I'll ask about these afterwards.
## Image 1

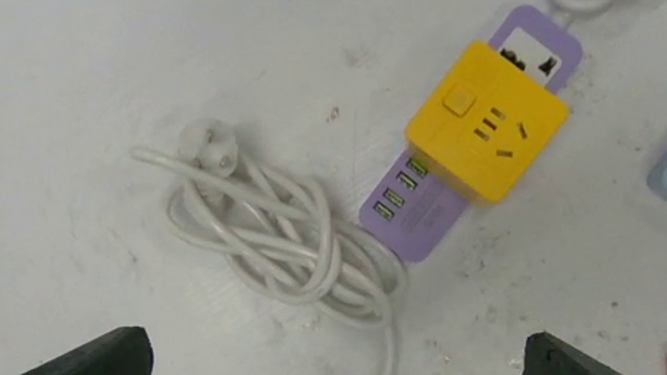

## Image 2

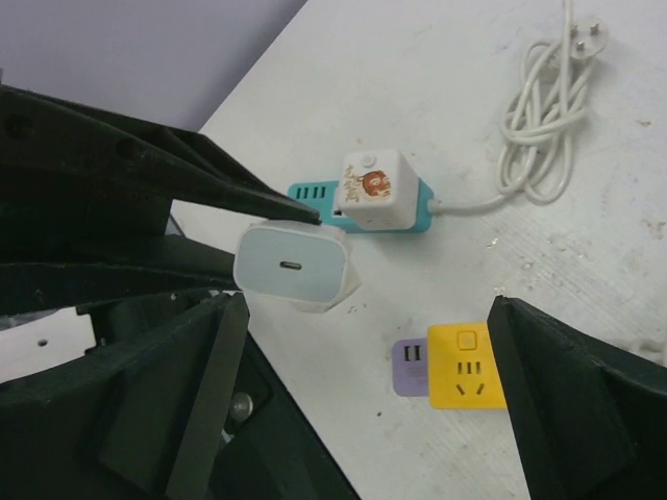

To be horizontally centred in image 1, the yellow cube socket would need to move left.
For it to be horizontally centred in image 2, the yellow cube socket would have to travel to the left.
